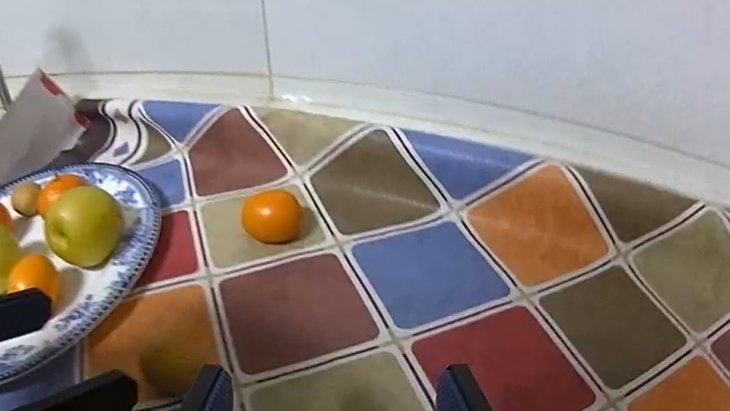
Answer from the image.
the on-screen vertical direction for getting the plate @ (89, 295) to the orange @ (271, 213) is up
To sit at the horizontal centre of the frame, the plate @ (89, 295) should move right.
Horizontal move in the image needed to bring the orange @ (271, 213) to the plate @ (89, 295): left.
